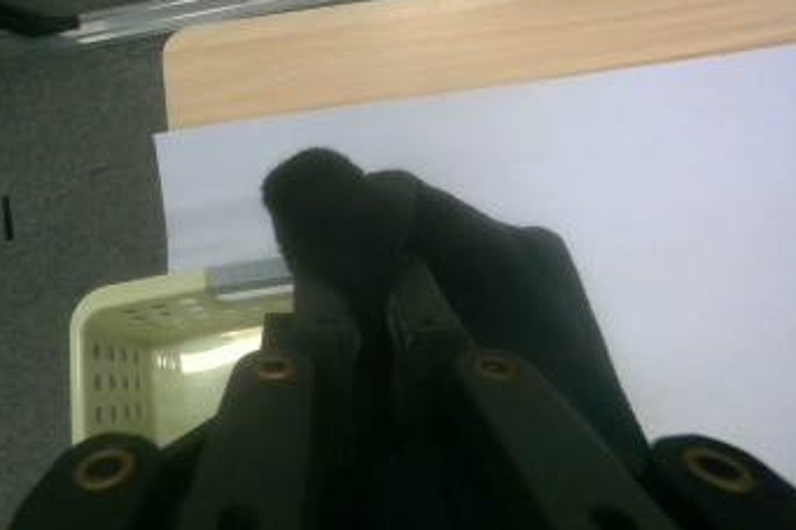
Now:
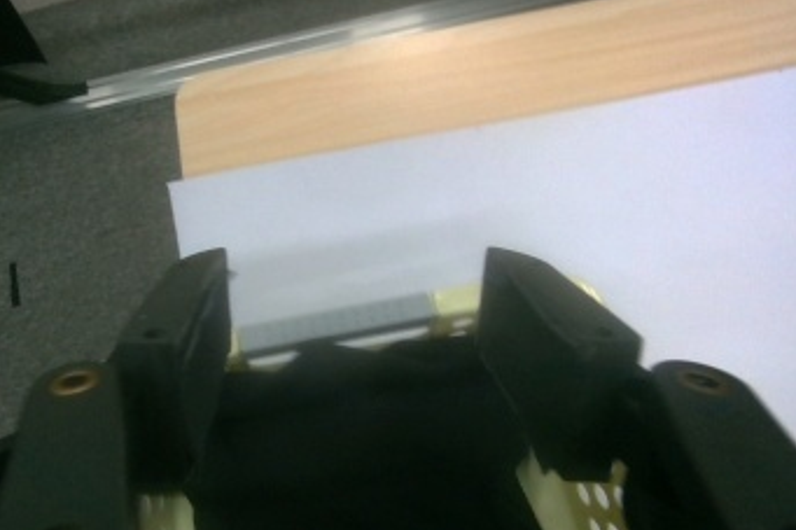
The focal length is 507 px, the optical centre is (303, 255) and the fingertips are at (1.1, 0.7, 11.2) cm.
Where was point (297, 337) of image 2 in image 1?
[269, 276]
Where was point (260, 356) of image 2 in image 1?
[230, 292]
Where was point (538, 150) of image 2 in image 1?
[493, 119]
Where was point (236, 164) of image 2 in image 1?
[219, 118]
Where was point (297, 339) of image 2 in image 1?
[269, 278]
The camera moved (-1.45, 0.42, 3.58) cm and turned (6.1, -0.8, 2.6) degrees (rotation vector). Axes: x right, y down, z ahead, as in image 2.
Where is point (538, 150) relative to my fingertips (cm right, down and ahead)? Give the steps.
Match in image 1: (493, 119)
Lens distortion: small
Without the rotation = (493, 119) rotated by (-6.1, 0.8, -2.6) degrees = (492, 166)
Parallax in x = 492 - 538 = -46 px
Pixels from centre = 492 - 303 = 189 px
Depth = (focal length × move right - pixels from centre × move ahead) / parallax = (507 × (-1.45) - 189 × 3.58) / (-46) = (-735.15 - 676.62) / (-46) = -1411.77 / (-46) = 30.7 cm
Right of the camera = (x - centre x) × depth / focal length = (538 - 303) × 30.7 / 507 = 14.2 cm
Down from the camera = (y - centre y) × depth / focal length = (150 - 255) × 30.7 / 507 = -6.4 cm
Offset = (right, down, depth) - fingertips = (14.2, -6.4, 30.7) - (1.1, 0.7, 11.2) = (13.1, -7.1, 19.5) cm
Between the fingers? no
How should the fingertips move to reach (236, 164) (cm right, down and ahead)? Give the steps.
Match in image 1: (219, 118)
Lens distortion: small
Without the rotation = (219, 118) rotated by (-6.1, 0.8, -2.6) degrees = (223, 178)
Parallax in y = 178 - 164 = 14 px
Pixels from centre = 178 - 255 = -77 px
Depth = (focal length × move down - pixels from centre × move ahead) / parallax = (507 × 0.42 - (-77) × 3.58) / 14 = (212.94 - (-275.66)) / 14 = 488.6 / 14 = 34.9 cm
Right of the camera = (x - centre x) × depth / focal length = (236 - 303) × 34.9 / 507 = -4.6 cm
Down from the camera = (y - centre y) × depth / focal length = (164 - 255) × 34.9 / 507 = -6.3 cm
Offset = (right, down, depth) - fingertips = (-4.6, -6.3, 34.9) - (1.1, 0.7, 11.2) = (-5.7, -7.0, 23.7) cm
Between the fingers? no
